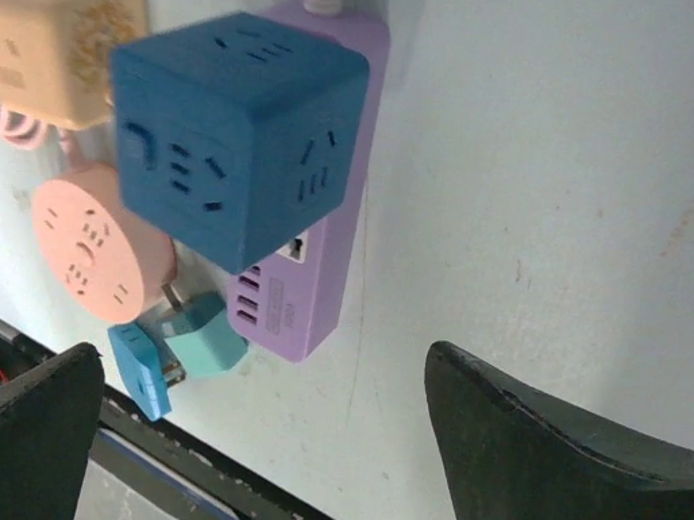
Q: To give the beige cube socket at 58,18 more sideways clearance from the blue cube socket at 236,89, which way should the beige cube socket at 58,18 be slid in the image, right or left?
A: Left
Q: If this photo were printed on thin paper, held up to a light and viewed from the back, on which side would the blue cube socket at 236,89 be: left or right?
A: Right
